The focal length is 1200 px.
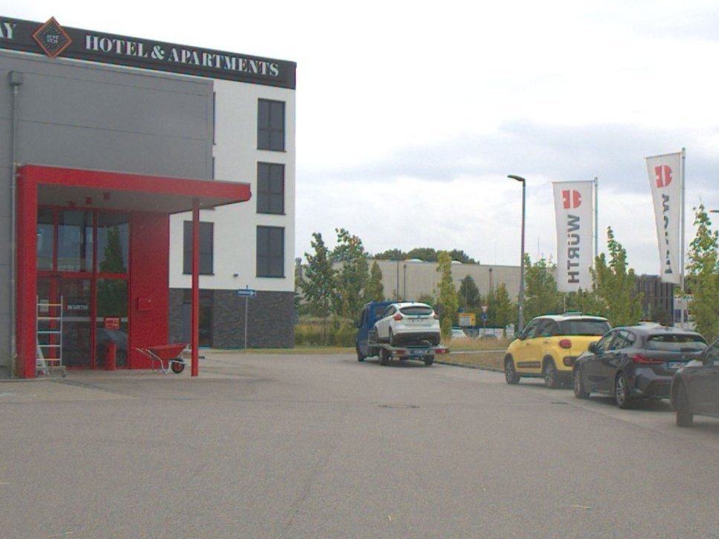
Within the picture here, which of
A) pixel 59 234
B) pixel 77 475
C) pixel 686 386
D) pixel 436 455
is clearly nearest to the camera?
pixel 77 475

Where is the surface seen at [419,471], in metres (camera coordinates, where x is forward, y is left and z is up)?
(11.95, -0.60, -1.92)

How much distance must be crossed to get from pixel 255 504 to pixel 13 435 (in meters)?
6.28

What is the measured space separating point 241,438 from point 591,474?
16.3 feet

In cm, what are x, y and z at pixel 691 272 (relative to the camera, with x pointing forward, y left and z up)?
(3323, -926, -7)

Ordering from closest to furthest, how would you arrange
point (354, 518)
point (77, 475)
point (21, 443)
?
point (354, 518) → point (77, 475) → point (21, 443)

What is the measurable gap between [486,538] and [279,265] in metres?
56.2

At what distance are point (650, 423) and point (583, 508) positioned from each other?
8707 mm

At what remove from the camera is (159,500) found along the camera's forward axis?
32.6ft

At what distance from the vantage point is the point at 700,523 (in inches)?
354

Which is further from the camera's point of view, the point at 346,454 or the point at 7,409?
the point at 7,409

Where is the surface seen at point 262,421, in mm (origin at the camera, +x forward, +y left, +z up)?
(17272, 1386, -2076)

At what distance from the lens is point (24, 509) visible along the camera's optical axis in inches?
372

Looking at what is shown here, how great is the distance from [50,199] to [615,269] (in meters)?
19.6

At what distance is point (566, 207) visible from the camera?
146 feet

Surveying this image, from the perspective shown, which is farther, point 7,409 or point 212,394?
point 212,394

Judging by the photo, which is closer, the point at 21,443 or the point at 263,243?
the point at 21,443

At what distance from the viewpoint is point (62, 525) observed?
8632 millimetres

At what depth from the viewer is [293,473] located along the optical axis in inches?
457

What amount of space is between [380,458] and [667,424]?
6599 millimetres

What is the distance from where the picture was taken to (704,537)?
8.42 meters

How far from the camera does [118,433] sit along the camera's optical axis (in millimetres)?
15295

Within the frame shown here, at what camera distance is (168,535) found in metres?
8.31
